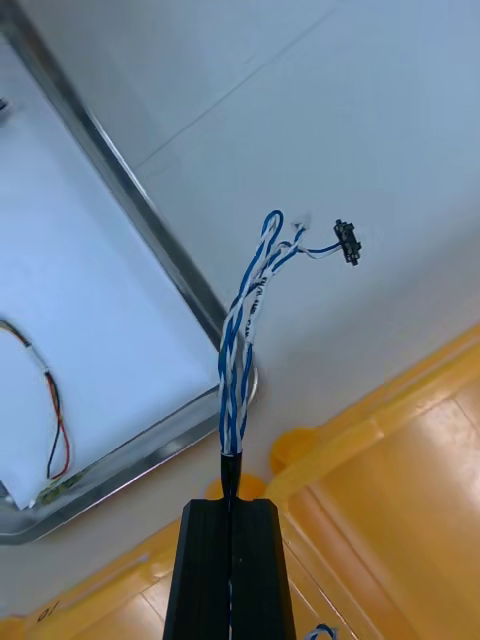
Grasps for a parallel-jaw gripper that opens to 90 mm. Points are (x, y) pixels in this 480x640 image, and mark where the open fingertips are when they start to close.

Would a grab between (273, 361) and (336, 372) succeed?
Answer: No

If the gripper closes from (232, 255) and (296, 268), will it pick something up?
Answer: No

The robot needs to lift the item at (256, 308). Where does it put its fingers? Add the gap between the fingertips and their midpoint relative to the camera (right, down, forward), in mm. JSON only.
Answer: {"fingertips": [[231, 319], [271, 328]], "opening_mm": 30, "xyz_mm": [15, 3, 292]}

